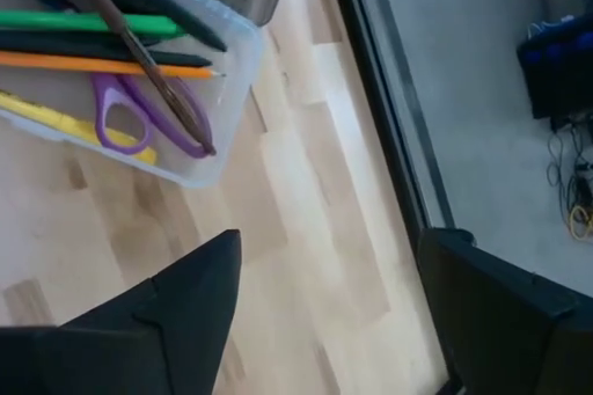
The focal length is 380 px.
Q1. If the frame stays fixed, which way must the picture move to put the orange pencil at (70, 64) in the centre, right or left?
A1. right

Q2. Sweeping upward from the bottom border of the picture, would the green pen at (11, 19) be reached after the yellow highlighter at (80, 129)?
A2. yes

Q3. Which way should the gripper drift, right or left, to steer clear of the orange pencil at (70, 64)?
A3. right

